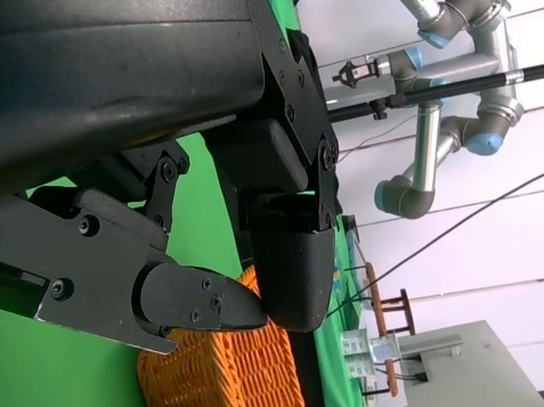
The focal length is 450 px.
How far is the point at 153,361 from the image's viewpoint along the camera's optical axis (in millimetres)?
336

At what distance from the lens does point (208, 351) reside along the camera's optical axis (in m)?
0.304

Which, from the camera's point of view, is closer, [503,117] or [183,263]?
[183,263]

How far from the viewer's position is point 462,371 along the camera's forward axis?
4.413 feet

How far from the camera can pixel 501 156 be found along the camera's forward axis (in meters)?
1.894

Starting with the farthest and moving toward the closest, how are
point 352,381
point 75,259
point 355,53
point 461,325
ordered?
point 355,53
point 461,325
point 352,381
point 75,259

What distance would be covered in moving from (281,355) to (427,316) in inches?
67.57

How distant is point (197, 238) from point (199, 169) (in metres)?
0.107

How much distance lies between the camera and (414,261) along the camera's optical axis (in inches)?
79.84

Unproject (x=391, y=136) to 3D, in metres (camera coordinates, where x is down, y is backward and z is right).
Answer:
(-0.288, -1.927, 0.514)

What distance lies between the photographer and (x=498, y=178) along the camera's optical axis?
1.926 m

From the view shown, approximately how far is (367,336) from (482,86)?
1.826 feet

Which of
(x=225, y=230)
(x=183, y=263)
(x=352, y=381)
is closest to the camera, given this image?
(x=183, y=263)

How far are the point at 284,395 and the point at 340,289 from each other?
68.8 cm

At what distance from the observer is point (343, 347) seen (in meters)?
0.973

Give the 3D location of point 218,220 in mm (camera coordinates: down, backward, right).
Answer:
(24, -617, -74)

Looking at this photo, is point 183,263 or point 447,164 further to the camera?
point 447,164

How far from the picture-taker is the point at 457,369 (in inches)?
53.38

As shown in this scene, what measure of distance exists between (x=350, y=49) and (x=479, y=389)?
1328 millimetres

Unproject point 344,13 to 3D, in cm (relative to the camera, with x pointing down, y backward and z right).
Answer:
(-76.2, -180.9, 29.2)

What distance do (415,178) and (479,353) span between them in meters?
0.602

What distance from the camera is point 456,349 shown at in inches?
56.14
